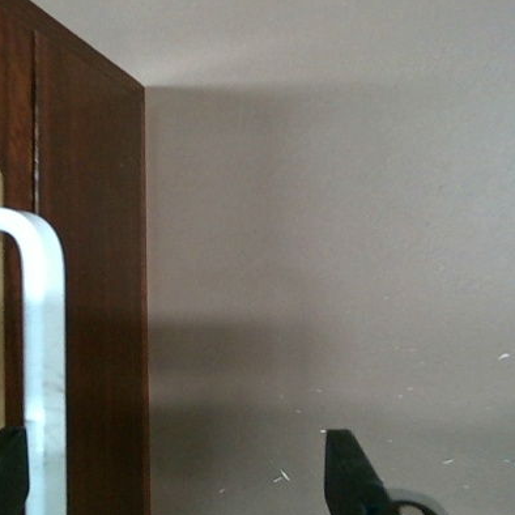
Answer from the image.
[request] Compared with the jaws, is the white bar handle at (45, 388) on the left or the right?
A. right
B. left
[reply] B
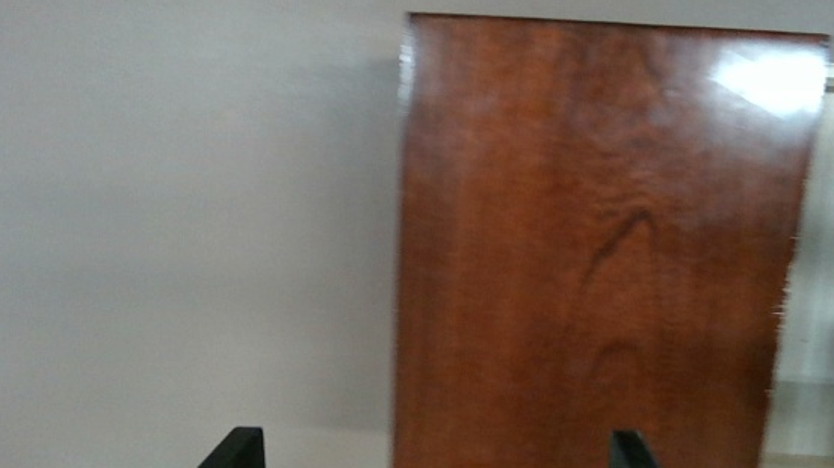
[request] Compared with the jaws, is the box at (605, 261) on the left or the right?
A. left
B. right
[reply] B
